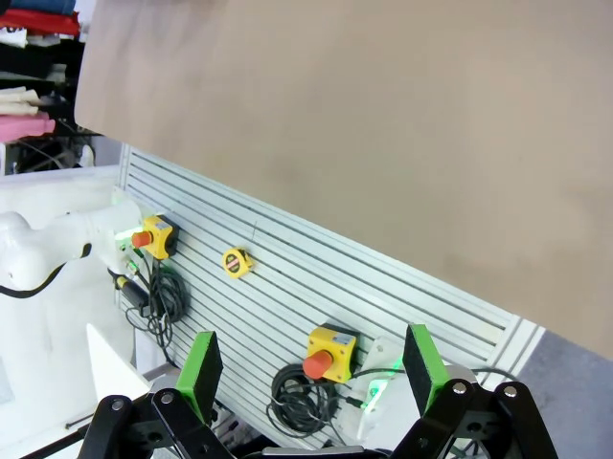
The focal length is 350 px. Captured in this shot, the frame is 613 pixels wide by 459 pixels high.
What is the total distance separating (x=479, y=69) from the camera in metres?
0.29

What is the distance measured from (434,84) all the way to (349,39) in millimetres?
116

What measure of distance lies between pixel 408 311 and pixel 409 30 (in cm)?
40.4

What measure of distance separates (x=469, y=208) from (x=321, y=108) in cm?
20.6

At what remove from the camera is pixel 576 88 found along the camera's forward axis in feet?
0.80

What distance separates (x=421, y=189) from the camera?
353 millimetres

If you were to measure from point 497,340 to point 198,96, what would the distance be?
59.6cm

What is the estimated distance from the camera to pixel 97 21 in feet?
2.13

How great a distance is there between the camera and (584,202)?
0.859ft

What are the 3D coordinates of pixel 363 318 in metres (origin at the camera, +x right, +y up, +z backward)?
(0.099, -0.141, -0.572)

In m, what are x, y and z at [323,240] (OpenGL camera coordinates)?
(0.031, -0.008, -0.588)

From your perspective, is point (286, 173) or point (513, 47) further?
point (286, 173)

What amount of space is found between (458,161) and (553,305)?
0.19 metres

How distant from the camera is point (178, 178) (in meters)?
0.76

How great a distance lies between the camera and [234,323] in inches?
29.34

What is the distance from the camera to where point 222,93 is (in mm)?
471

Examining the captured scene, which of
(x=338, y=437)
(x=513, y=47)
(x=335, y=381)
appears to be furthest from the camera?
(x=338, y=437)

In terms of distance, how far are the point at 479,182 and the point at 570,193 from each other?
9.9 centimetres

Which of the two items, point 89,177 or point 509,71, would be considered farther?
point 89,177

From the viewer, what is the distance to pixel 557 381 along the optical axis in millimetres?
1042

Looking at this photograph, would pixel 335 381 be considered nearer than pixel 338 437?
Yes

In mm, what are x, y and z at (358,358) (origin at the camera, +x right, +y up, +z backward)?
(94, -216, -582)

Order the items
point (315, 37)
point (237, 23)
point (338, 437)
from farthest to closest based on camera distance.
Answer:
point (338, 437), point (237, 23), point (315, 37)
